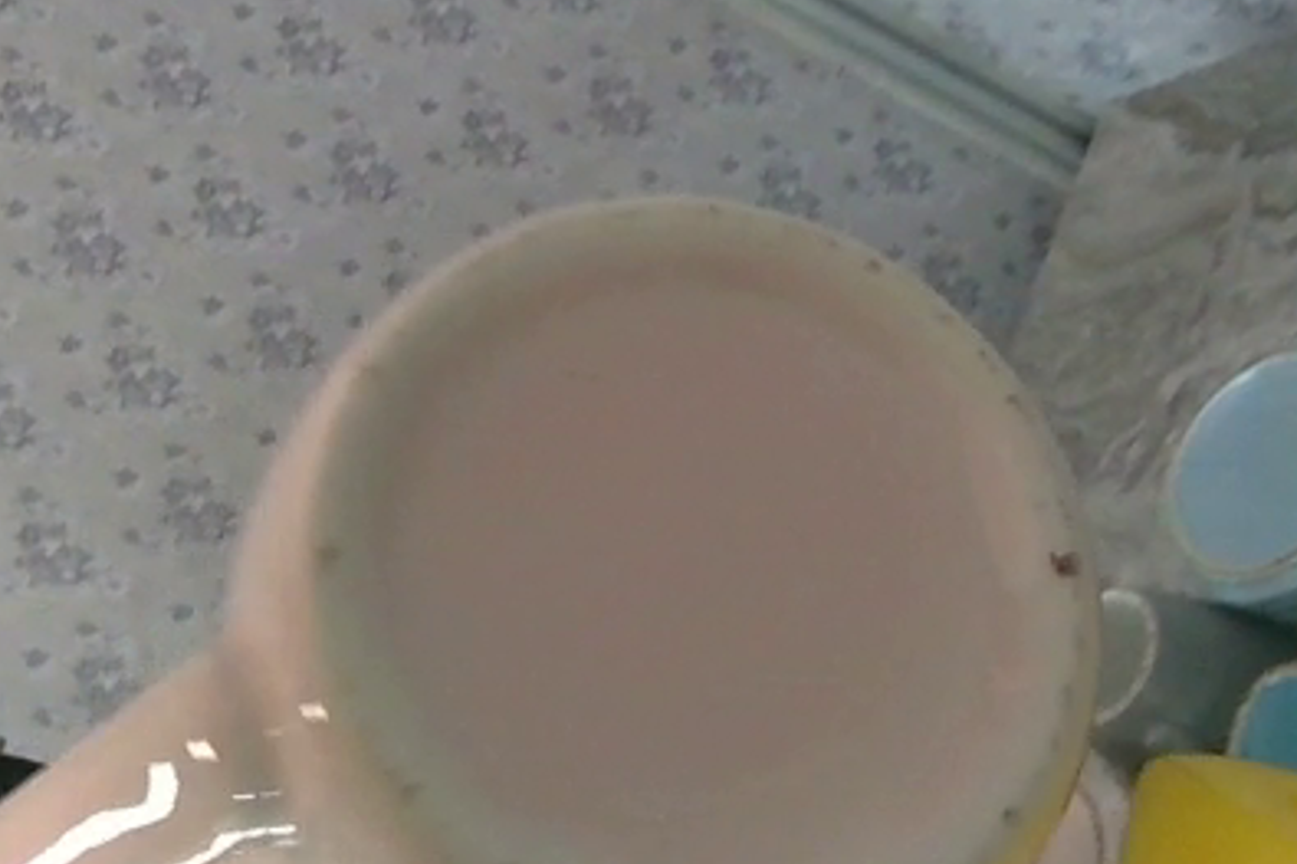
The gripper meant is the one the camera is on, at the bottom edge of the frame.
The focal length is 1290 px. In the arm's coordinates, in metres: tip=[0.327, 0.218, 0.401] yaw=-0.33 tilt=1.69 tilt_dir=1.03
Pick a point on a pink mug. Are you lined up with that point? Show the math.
Pink mug: at (638, 704)
Where the gripper would land, going straight down: (491, 828)
Error right in the picture: about 0.017 m
Error up in the picture: about -0.009 m (measured in the arm's xy plane; from this camera angle, the point appears above the landing spot)
Picture right, in the arm's axes = (cos(yaw), sin(yaw)) = (cos(-0.33), sin(-0.33)) = (0.946, -0.324)
Picture up, in the arm's axes = (-sin(yaw), cos(yaw)) = (0.324, 0.946)
Move = error right * picture right + error up * picture up = 0.017 * (0.946, -0.324) + (-0.009) * (0.324, 0.946) = (0.013, -0.014) m
Goal = tip + move = (0.327, 0.218) + (0.013, -0.014) = (0.340, 0.204) m
Distance to move = sqrt(0.013^2 + (-0.014)^2) = 0.019 m
Lined up (within 0.02 m)? 0.019 < 0.02, so yes
